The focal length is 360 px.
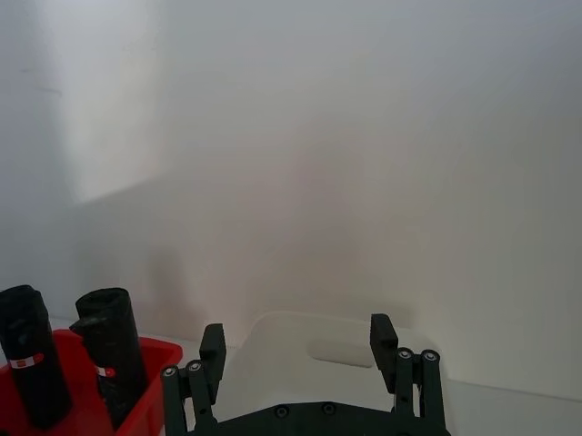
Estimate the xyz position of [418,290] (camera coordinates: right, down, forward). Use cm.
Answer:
(15.6, 8.7, 43.1)

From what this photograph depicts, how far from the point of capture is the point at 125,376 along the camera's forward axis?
14.10 inches

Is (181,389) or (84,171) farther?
(84,171)

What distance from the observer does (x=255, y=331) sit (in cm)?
39.0

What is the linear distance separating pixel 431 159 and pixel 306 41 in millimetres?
179

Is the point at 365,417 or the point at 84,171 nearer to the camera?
the point at 365,417

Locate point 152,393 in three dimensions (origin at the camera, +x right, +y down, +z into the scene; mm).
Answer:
(-137, 176, 356)

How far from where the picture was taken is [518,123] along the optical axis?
1.141 feet

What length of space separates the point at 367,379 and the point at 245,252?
21.2 cm

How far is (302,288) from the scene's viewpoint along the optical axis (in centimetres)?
46.6

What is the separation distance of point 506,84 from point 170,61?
0.35 m

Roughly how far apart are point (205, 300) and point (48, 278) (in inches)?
10.34

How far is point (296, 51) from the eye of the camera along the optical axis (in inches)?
14.60

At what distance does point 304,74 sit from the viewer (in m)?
0.38

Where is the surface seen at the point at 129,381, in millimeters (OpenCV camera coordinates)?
(-163, 166, 362)

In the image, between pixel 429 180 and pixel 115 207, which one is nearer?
pixel 429 180

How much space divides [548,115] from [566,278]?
17.9 cm

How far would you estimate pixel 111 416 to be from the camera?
367 mm

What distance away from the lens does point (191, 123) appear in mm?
423

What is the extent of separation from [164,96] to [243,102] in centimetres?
9.8

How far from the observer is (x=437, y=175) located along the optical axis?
0.38 meters

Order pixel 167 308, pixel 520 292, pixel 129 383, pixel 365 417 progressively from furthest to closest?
pixel 167 308 > pixel 520 292 > pixel 129 383 > pixel 365 417

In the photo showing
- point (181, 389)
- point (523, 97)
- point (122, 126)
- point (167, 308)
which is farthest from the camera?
point (167, 308)
